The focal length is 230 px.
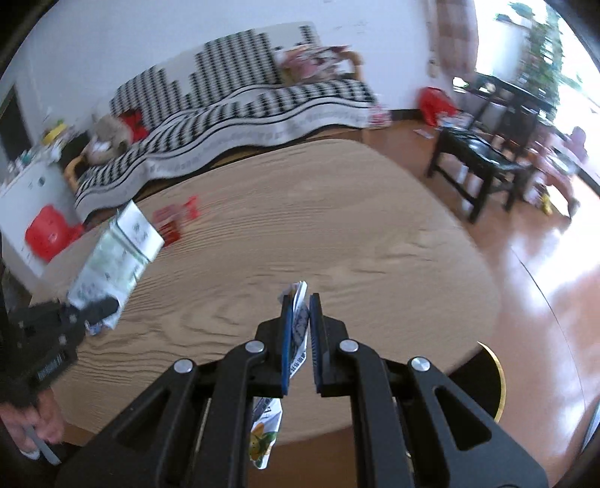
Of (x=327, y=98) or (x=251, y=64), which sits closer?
(x=327, y=98)

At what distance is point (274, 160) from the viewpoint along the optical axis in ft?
1.571

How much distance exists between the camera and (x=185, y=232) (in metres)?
0.363

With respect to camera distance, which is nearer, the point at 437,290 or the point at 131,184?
the point at 437,290

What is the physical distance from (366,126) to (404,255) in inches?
36.69

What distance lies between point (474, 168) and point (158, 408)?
1.138m

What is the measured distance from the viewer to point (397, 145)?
1.395m

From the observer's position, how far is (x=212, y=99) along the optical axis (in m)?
1.111

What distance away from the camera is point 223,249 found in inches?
12.47

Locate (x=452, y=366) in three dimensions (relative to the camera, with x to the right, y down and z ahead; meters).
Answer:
(0.145, 0.116, 0.162)

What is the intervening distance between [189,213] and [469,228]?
1.045m

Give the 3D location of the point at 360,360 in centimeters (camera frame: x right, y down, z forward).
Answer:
(2.0, 3.8, 6.8)

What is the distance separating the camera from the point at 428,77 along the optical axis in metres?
1.443

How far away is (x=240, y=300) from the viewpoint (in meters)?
0.256

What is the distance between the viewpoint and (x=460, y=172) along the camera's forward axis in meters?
1.099

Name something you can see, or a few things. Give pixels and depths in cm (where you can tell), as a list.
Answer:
- carton (116,255)
- thin printed wrapper (298,318)
- bin (488,387)
- dark stool (477,149): 76.0 cm

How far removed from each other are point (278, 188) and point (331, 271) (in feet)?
0.668

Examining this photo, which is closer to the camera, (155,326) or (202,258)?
(155,326)
